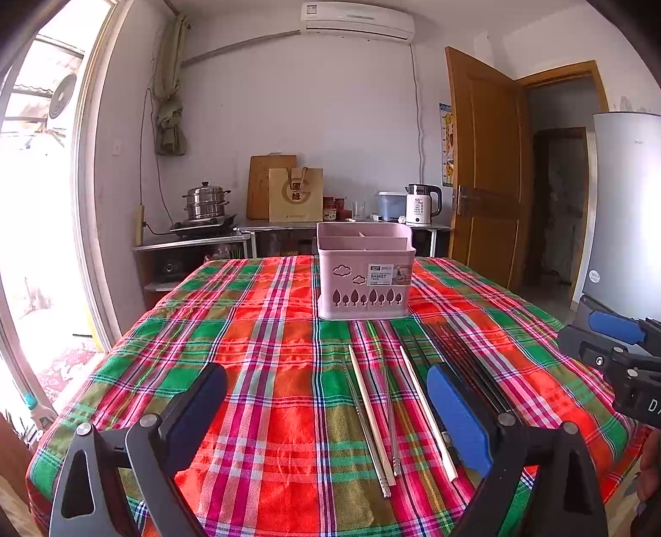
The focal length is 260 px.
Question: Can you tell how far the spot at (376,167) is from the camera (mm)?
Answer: 1722

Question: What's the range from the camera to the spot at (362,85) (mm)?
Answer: 1541

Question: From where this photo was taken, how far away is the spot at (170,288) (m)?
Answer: 1.316

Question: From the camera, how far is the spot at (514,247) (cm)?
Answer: 159.7

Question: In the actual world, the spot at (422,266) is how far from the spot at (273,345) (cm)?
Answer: 49.9

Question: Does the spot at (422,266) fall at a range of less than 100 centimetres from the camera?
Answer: Yes

